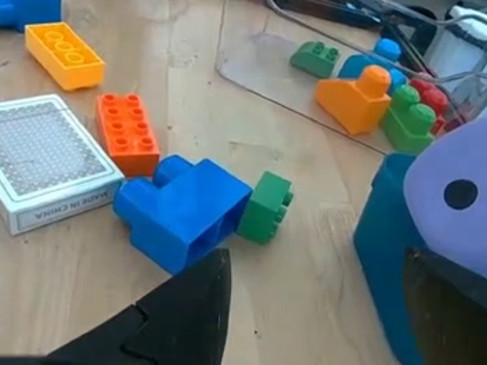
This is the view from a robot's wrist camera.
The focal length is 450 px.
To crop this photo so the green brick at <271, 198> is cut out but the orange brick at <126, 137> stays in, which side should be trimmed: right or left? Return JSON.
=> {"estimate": "right"}
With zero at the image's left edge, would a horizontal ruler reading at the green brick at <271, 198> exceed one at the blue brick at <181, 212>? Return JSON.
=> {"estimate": "yes"}
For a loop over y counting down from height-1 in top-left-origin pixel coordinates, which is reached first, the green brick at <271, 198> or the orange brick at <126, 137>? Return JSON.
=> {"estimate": "the green brick"}
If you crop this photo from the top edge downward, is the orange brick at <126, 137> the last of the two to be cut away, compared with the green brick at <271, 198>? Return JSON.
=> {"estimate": "no"}
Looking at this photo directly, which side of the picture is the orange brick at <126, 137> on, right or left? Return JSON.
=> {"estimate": "left"}
